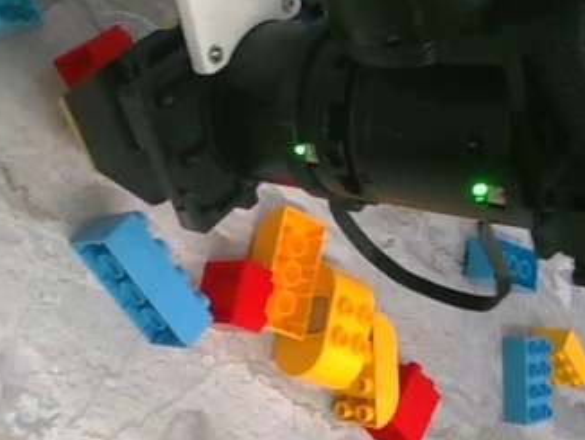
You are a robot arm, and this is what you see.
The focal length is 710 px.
What depth does the camera see point column 492, row 56 at? No need to be exact.
roughly 165 mm
For this image, is point column 497, row 117 less than 420 mm away from the camera? Reply YES or NO.
YES
What's the depth of point column 124, row 153 in this frame? No need to be exact.
roughly 262 mm
From this vantage point, how far off is point column 501, row 52? No need to be exact.
roughly 163 mm
Is the separation between point column 279, row 261 and the camera under 800 mm? Reply YES or NO.
YES
Depth of point column 410, row 250 from the viewer? No need to be exact.
roughly 470 mm
Looking at this photo, what's the depth of point column 26, row 99? No need to be exact.
roughly 295 mm
